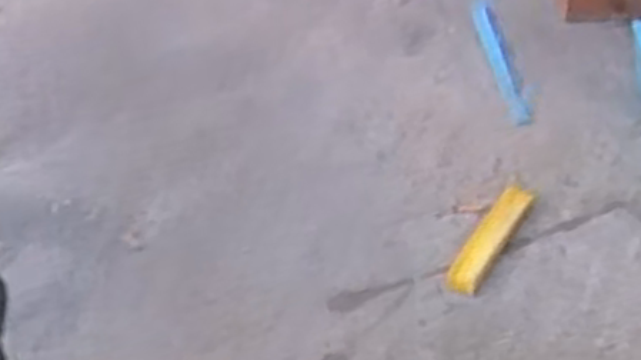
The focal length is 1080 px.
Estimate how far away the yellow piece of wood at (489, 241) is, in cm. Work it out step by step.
Edges: (522, 188), (453, 293)
Physical size ~ 15.7 cm
Size in pixels = sqrt((522 - 453)**2 + (293 - 188)**2) = 126 px
Distance = focal length * physical size / size in pixels = 1080 * 15.7 / 126 = 134.6 cm
